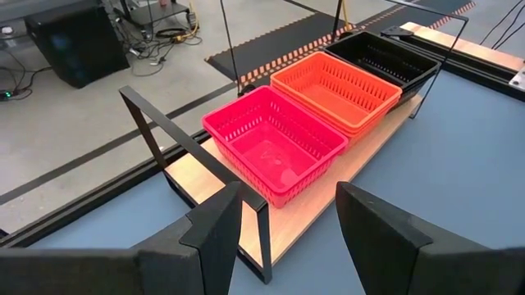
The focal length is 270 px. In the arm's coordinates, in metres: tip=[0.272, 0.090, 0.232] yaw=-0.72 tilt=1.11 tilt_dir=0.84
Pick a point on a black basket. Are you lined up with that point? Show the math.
Black basket: at (399, 65)
Spot straight below the gripper: below the image
Error right in the image ≈ 0.228 m
Error up in the image ≈ 0.362 m
Image right, in the arm's axes = (cos(yaw), sin(yaw)) = (cos(-0.72), sin(-0.72)) = (0.752, -0.659)
Image up, in the arm's axes = (-sin(yaw), cos(yaw)) = (0.659, 0.752)
Move = error right × image right + error up × image up = 0.228 × (0.752, -0.659) + 0.362 × (0.659, 0.752) = (0.410, 0.122) m
Goal = tip + move = (0.272, 0.090) + (0.410, 0.122) = (0.682, 0.212) m
Distance to move = √(0.410² + 0.122²) = 0.428 m
Lined up (within 0.02 m)? 0.428 ≥ 0.02, so no
